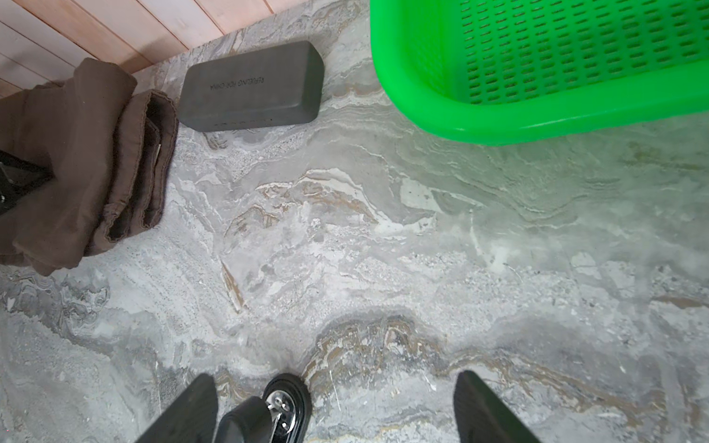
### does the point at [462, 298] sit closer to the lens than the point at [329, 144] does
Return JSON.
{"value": true}

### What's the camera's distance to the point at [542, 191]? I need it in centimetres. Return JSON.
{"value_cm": 21.8}

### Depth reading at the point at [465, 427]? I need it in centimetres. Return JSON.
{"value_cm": 9.3}

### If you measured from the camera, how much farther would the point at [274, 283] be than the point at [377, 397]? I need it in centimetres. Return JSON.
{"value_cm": 4.7}

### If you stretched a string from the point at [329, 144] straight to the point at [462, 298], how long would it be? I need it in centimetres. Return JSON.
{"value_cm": 16.1}

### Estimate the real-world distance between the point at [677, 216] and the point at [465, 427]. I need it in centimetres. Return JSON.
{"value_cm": 19.0}

